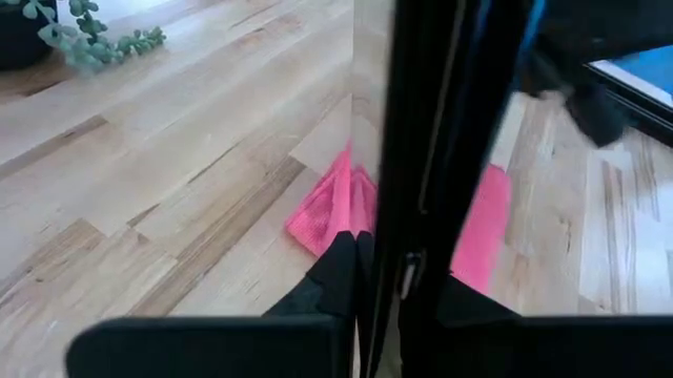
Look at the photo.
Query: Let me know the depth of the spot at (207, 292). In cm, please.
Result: About 21.1 cm
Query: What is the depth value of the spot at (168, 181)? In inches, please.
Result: About 9.8 in
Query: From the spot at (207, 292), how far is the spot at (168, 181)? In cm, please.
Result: About 9.0 cm
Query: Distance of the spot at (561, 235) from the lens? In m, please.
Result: About 0.319 m
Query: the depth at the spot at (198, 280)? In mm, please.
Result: About 214 mm
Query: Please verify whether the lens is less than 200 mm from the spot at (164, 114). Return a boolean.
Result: False
